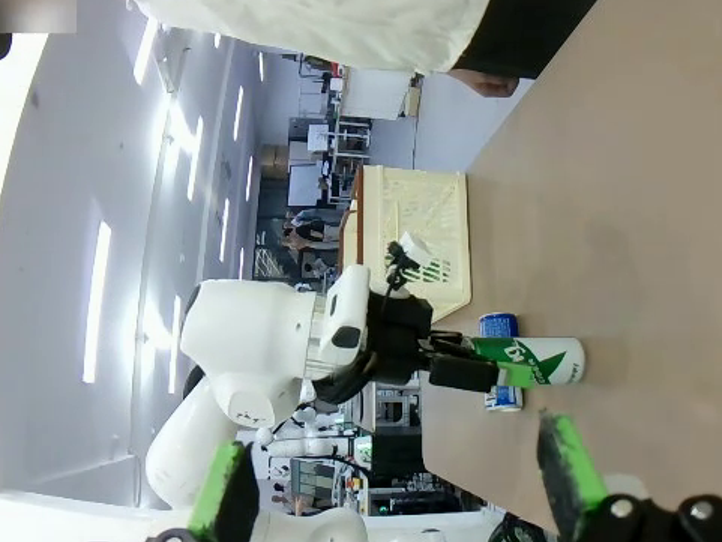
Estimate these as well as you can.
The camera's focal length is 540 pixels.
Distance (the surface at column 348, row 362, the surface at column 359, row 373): 0.02 m
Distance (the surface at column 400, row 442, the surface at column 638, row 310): 2.32 m
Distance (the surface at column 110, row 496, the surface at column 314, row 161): 3.31 m
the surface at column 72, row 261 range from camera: 2.72 m
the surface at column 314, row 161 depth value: 4.90 m
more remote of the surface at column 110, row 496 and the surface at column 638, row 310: the surface at column 110, row 496
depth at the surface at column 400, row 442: 2.63 m
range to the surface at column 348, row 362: 0.49 m
